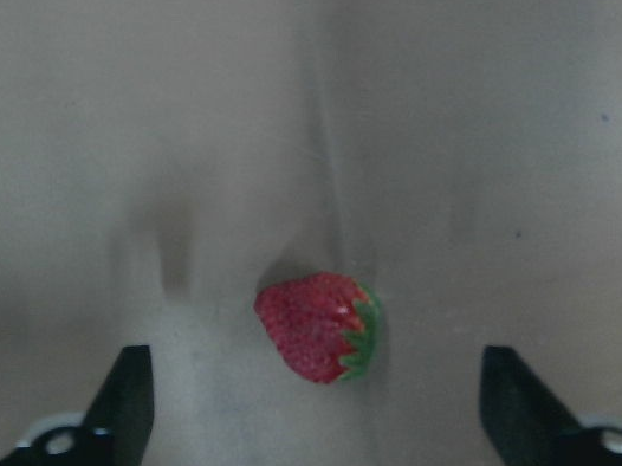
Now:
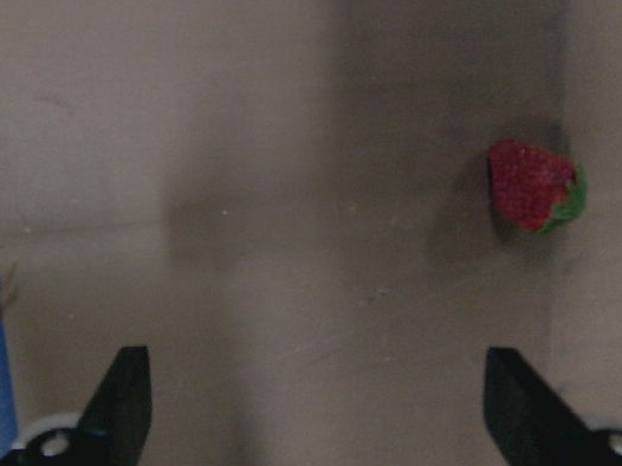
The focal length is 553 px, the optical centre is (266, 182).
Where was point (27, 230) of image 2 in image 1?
out of view
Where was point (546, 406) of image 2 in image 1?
on the gripper
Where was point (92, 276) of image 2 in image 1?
out of view
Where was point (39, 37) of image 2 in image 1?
out of view
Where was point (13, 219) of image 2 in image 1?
out of view
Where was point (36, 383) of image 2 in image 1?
out of view
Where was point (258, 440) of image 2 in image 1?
out of view
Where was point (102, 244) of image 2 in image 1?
out of view
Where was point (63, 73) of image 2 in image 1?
out of view
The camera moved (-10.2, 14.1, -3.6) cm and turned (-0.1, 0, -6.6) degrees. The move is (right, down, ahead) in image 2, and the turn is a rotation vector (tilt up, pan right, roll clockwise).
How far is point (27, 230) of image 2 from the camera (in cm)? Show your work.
In image 1: out of view, so can't triangulate
Depth by eye ≈ 21.3 cm
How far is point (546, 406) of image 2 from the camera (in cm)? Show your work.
In image 1: it moves with the camera, so can't triangulate
Depth by eye ≈ 10.8 cm
